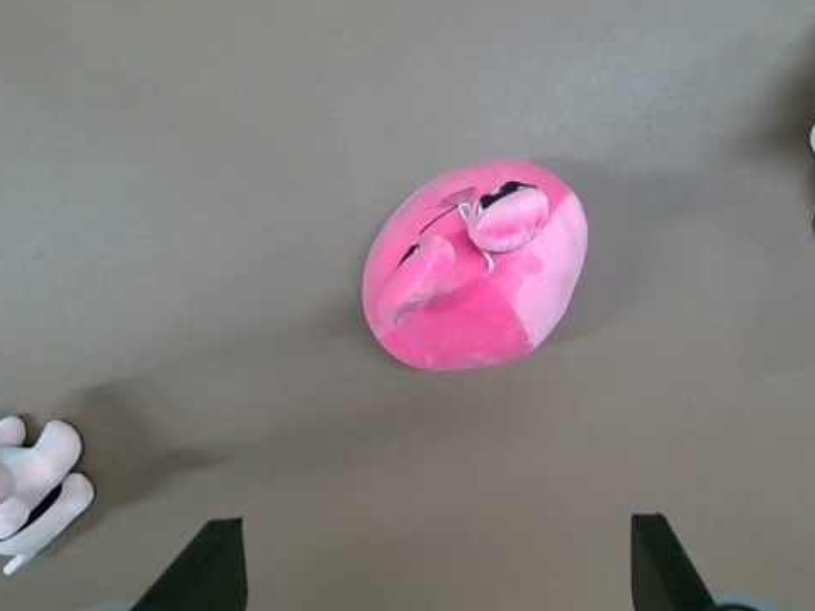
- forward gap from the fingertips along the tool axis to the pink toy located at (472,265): 11 inches
